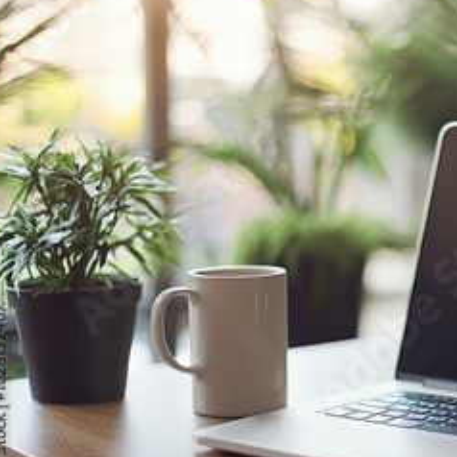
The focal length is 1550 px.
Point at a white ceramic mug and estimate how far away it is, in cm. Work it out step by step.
Location: (231, 338)
Edge pixels: (221, 267), (242, 415)
Apparent size = sqrt((242 - 221)**2 + (415 - 267)**2) = 149 px
Real size ~ 10.5 cm
Distance from the camera = focal length * real size / apparent size = 1550 * 10.5 / 149 = 109.2 cm
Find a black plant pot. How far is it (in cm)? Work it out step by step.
Location: (77, 340)
Edge pixels: (31, 384), (139, 285)
Apparent size = sqrt((139 - 31)**2 + (384 - 285)**2) = 147 px
Real size ~ 10.7 cm
Distance from the camera = focal length * real size / apparent size = 1550 * 10.7 / 147 = 112.8 cm
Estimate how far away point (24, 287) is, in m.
1.13
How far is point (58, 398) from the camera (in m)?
1.14
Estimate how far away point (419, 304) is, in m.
1.19
